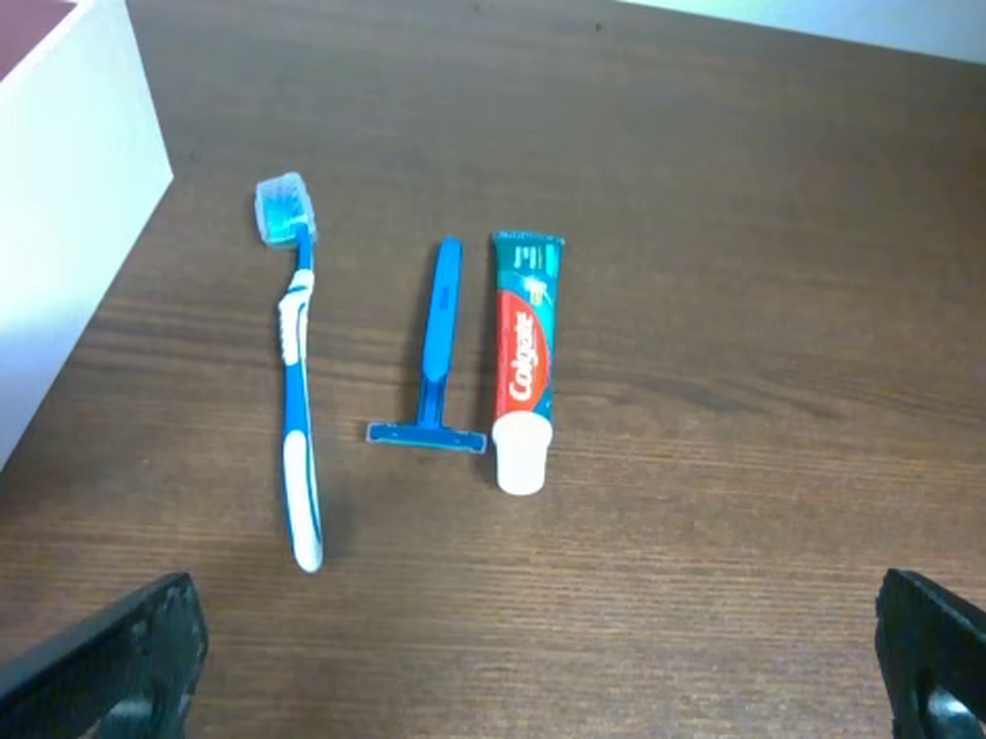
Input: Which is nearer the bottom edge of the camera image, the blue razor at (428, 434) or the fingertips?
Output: the fingertips
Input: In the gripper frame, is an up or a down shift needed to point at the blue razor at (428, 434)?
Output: down
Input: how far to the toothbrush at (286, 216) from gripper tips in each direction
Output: 4.3 inches to the left, 0.3 inches up, 9.1 inches forward
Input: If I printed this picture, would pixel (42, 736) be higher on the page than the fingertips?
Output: no
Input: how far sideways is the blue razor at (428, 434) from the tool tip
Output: 1.5 inches to the left
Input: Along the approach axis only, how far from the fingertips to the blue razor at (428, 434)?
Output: 5.7 inches
